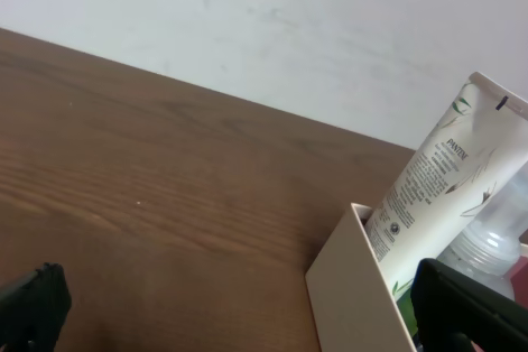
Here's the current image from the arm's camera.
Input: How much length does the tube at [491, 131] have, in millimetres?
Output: 127 mm
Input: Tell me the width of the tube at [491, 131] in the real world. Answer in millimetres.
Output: 53 mm
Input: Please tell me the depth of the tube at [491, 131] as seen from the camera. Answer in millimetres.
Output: 205 mm
